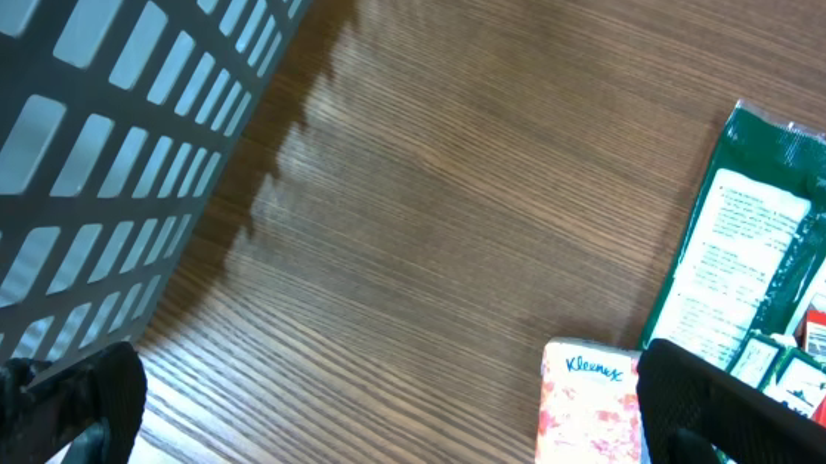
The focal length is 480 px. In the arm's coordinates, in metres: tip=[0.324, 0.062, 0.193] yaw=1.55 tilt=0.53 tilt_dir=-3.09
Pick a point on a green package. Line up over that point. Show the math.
Green package: at (763, 228)
Where the gripper would land: (408, 278)
Error right in the picture: about 0.208 m
Error up in the picture: about 0.031 m
Picture right, in the arm's axes = (cos(yaw), sin(yaw)) = (cos(1.55), sin(1.55)) = (0.021, 1.000)
Picture up, in the arm's axes = (-sin(yaw), cos(yaw)) = (-1.000, 0.021)
Move = error right * picture right + error up * picture up = 0.208 * (0.021, 1.000) + 0.031 * (-1.000, 0.021) = (-0.027, 0.209) m
New position = tip + move = (0.324, 0.062) + (-0.027, 0.209) = (0.297, 0.271) m
Length of the move = sqrt((-0.027)^2 + 0.209^2) = 0.211 m
Lined up before moving (within 0.02 m)? 0.211 >= 0.02, so no
